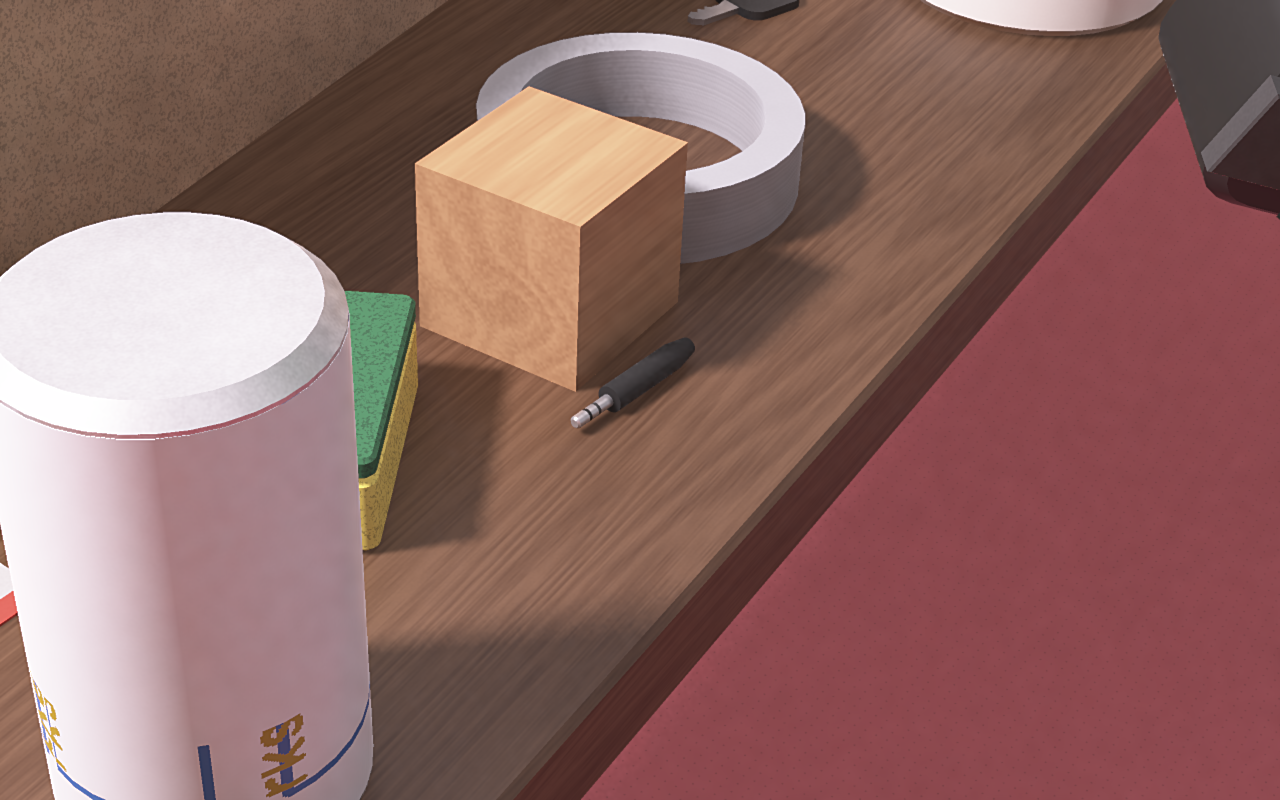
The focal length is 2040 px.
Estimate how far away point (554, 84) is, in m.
0.644
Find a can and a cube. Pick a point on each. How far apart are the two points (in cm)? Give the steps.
Can: at (186, 512), depth ≈ 34.6 cm
Cube: at (550, 235), depth ≈ 52.0 cm
Difference in the image plane ≈ 8.2 cm
Depth difference = 52.0 − 34.6 = 17.4 cm
Total distance = √(difference in the image plane² + depth difference²) = √(8.2² + 17.4²) = 19.2 cm
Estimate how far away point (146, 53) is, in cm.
57.9
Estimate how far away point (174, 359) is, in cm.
34.4
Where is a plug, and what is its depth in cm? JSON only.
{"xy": [637, 380], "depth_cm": 53.8}
